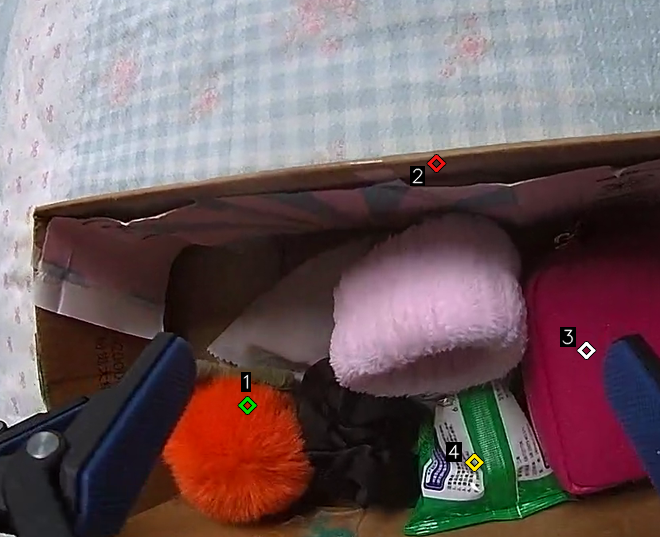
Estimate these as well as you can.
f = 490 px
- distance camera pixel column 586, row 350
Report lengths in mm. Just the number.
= 156
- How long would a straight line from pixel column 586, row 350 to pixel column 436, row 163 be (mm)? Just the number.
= 90
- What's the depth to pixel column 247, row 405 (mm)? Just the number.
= 217
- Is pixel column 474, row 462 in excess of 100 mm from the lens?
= yes
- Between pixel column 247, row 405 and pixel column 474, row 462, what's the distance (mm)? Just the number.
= 102
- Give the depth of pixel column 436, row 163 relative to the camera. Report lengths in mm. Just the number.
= 129
